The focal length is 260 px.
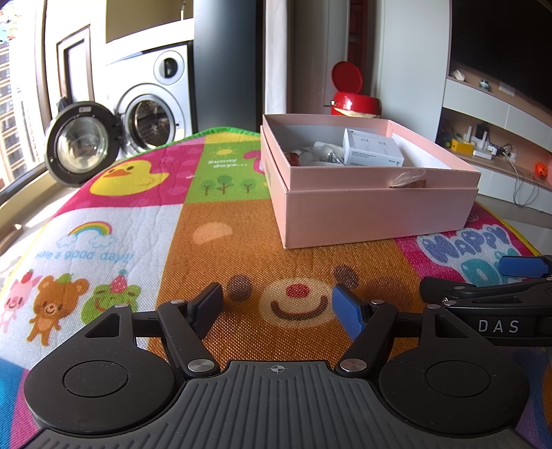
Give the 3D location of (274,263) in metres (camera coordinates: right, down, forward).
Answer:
(-0.001, 0.027, 0.193)

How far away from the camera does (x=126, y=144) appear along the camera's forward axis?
132.2 centimetres

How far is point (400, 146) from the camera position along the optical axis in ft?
1.08

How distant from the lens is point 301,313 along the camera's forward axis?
156 mm

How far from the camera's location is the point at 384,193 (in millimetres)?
187

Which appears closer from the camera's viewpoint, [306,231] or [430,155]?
[306,231]

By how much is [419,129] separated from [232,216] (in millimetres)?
1618

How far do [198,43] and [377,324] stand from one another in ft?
4.33

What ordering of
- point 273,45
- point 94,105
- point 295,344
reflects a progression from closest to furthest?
1. point 295,344
2. point 273,45
3. point 94,105

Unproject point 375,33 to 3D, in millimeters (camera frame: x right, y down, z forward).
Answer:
(619, -1216, 1192)

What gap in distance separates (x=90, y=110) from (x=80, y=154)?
30.2 centimetres

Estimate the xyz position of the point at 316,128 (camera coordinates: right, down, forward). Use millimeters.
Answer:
(56, -140, 342)

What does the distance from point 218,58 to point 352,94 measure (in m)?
0.65

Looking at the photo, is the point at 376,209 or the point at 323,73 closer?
the point at 376,209

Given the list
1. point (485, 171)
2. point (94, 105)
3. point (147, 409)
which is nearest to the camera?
point (147, 409)

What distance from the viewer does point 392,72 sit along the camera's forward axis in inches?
48.77

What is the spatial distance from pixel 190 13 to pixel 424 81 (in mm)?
1611

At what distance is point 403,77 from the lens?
1.24 m

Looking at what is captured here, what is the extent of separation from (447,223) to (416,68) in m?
1.51

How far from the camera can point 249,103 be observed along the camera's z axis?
111.4 cm

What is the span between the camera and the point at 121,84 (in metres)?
1.10

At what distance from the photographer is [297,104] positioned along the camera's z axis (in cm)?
129.1

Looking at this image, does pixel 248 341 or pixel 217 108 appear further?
pixel 217 108
